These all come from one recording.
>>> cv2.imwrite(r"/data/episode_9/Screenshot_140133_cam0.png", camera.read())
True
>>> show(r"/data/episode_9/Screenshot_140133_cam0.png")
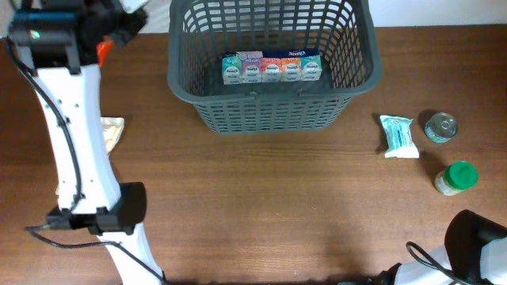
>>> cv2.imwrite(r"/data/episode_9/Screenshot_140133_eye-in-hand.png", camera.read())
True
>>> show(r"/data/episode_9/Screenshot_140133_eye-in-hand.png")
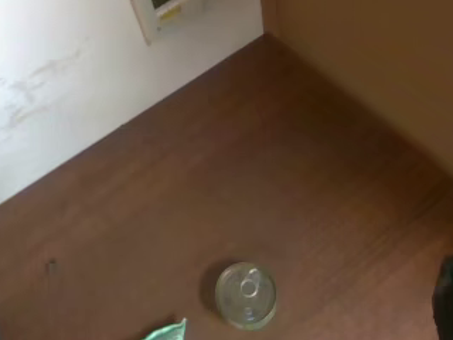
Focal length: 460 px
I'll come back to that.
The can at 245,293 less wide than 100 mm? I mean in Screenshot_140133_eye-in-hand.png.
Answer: Yes.
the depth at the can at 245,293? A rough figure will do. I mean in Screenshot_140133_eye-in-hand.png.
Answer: About 562 mm.
